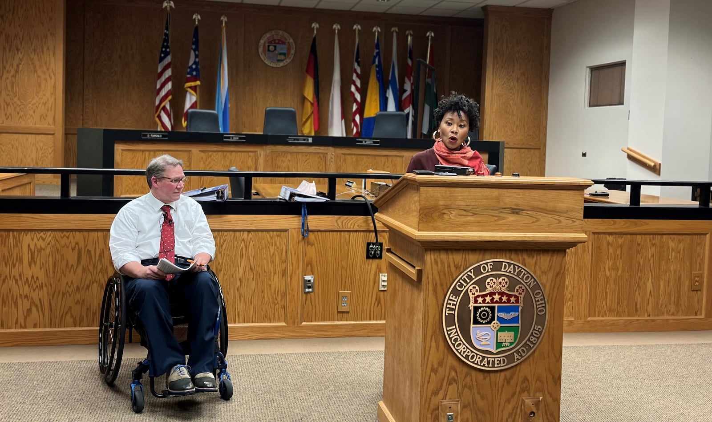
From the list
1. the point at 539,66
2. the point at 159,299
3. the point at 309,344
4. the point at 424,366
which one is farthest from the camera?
the point at 539,66

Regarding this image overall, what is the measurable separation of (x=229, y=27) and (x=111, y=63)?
6.23 feet

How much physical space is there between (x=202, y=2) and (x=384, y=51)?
3052mm

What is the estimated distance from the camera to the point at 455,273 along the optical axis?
2.12 m

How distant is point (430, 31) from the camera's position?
1182 cm

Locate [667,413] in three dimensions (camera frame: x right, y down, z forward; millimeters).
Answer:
(1242, 809, 2820)

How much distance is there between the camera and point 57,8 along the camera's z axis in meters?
9.70

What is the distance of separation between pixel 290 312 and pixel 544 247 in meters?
1.91

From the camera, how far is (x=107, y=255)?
11.6ft

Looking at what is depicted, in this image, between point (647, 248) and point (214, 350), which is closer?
point (214, 350)

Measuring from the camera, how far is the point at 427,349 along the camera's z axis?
2.12 metres

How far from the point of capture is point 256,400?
2852mm

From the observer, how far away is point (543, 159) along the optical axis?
38.1 ft

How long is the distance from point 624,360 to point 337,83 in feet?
27.5

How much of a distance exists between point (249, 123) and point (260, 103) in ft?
1.22

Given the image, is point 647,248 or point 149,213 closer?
point 149,213

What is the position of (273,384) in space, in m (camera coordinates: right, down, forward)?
(-0.36, 0.75, 3.06)

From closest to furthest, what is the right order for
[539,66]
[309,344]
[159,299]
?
[159,299]
[309,344]
[539,66]

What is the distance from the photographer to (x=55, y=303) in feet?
11.5

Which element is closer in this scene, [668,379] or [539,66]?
[668,379]

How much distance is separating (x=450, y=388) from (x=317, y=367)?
128 centimetres

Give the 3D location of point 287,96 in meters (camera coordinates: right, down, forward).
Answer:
(-1.13, -1.87, 11.59)

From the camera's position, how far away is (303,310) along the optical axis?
12.4 feet
